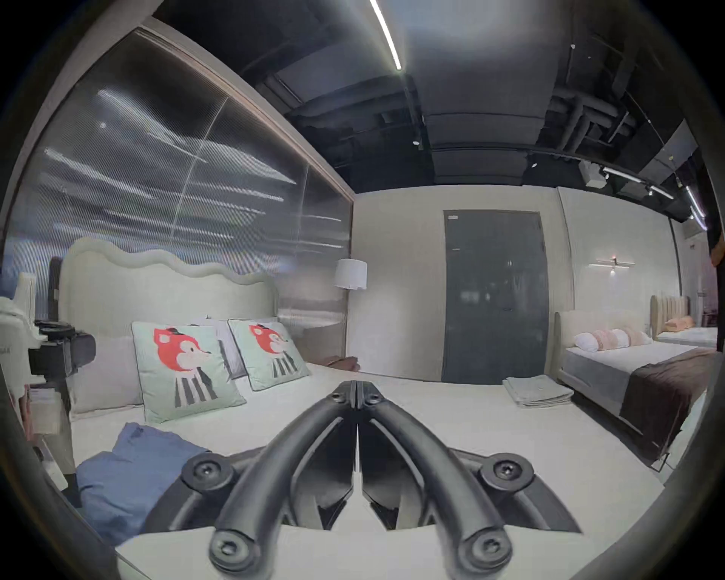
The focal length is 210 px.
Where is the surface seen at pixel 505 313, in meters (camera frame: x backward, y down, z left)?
(-2.343, 0.285, -1.817)

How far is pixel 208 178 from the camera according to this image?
1.068 meters

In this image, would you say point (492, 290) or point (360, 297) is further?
point (360, 297)

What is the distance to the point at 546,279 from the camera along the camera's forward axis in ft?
7.055

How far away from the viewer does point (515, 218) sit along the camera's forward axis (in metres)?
2.367

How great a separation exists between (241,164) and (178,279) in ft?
3.320

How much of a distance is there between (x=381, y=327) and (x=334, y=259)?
111.9cm

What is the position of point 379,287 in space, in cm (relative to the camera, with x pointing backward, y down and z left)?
(-298.0, -5.1, -23.8)

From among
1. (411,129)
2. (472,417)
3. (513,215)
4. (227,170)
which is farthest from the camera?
(411,129)

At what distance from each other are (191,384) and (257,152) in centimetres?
178.5

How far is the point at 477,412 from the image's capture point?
28.38 inches

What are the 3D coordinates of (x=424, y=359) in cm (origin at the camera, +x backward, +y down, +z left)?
(-265.6, 90.0, -82.0)

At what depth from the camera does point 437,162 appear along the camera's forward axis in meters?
2.347

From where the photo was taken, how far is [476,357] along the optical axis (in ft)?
7.941

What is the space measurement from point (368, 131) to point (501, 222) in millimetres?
2503

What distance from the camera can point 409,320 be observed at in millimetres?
2785

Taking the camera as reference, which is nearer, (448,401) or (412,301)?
(448,401)

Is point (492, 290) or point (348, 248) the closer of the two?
point (492, 290)

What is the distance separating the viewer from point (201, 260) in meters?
1.085

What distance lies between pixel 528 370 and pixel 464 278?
1.535m

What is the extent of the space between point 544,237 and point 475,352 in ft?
6.111

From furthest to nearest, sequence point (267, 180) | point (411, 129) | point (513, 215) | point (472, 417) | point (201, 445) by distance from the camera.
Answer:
point (411, 129)
point (513, 215)
point (267, 180)
point (472, 417)
point (201, 445)

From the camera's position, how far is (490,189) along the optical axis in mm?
2517
